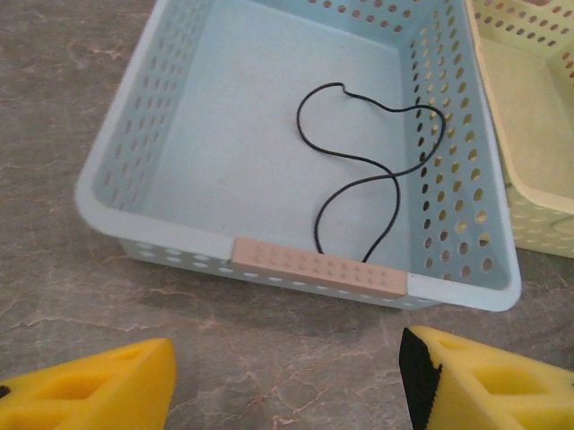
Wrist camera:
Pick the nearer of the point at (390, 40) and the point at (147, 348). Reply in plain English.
The point at (147, 348) is the nearer one.
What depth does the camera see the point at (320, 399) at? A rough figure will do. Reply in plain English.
The camera is 208 mm from the point at (320, 399).
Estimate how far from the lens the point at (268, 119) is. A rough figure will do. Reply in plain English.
Close to 278 mm.
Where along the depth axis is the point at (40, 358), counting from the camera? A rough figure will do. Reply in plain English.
181 mm from the camera.
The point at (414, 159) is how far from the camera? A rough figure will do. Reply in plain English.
Estimated at 286 mm.
